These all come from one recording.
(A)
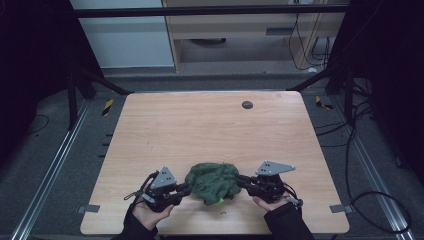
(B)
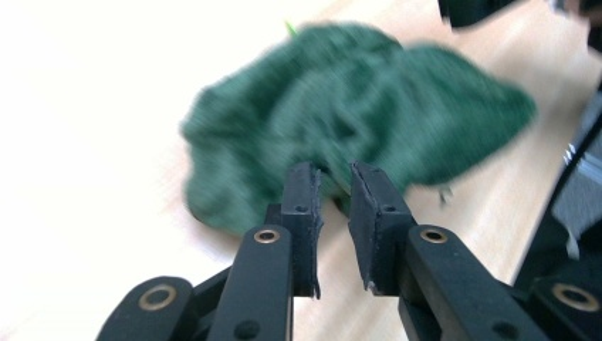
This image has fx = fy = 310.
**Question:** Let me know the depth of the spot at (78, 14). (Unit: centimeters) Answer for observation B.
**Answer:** 28.0cm

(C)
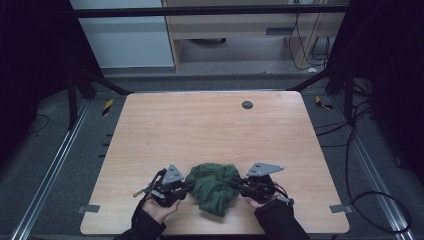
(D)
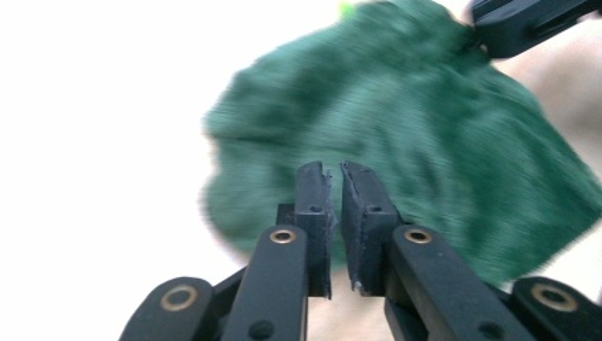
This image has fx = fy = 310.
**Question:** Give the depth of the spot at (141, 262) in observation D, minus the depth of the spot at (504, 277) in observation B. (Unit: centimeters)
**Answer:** -3.2cm

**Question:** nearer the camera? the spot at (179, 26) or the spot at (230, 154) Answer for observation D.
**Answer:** The spot at (230, 154)

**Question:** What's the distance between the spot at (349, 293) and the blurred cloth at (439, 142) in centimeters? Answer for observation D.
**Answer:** 8.4cm

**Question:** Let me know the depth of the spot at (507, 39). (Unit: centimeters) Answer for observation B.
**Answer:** 32.1cm

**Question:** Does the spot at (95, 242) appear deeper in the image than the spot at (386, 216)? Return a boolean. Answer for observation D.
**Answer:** True

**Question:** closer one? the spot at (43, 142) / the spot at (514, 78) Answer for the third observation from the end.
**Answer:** The spot at (43, 142)

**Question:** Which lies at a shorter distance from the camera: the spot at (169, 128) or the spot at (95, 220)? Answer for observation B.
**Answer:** The spot at (95, 220)

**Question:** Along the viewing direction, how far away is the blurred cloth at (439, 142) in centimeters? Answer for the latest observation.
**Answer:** 14.0cm

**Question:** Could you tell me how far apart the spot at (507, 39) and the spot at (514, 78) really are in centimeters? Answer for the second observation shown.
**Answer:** 6.5cm

